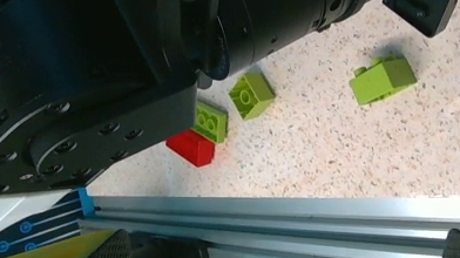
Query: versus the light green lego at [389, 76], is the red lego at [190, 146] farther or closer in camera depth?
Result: farther
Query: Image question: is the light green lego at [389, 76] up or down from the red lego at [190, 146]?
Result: up
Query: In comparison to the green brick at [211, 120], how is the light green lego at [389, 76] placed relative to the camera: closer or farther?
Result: closer
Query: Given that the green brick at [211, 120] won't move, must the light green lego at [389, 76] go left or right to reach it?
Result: left
